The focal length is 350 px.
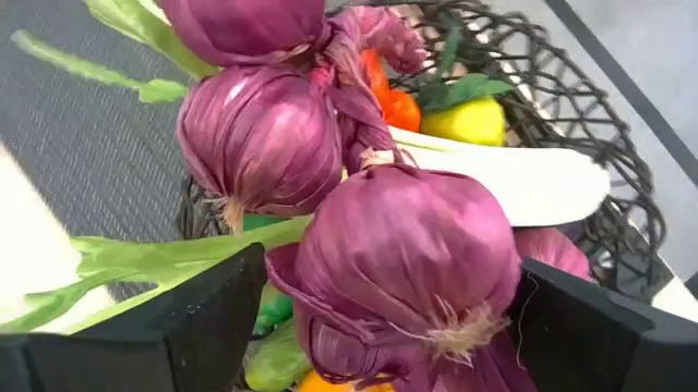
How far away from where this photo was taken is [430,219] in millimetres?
79

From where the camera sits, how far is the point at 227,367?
0.08m

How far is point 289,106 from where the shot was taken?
9.7 cm

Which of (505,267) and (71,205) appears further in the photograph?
(71,205)

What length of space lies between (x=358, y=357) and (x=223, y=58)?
0.299 feet

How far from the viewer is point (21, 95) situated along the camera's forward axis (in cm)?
32.3

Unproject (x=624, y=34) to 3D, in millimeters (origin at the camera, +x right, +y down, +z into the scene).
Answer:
(1059, -630, 1334)

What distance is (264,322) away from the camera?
207 millimetres

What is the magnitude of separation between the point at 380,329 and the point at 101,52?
1.267 feet

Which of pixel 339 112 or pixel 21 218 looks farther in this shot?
pixel 21 218

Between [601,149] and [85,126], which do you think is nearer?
[601,149]

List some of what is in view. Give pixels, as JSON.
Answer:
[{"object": "purple string", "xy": [360, 109]}]

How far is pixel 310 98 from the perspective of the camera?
0.10m

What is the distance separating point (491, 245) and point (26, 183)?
0.39 meters

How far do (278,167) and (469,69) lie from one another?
23.6cm

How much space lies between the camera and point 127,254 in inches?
5.07

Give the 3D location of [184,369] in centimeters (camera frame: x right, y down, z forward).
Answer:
(-2.9, 3.1, 6.3)

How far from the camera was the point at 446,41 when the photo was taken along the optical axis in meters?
0.25
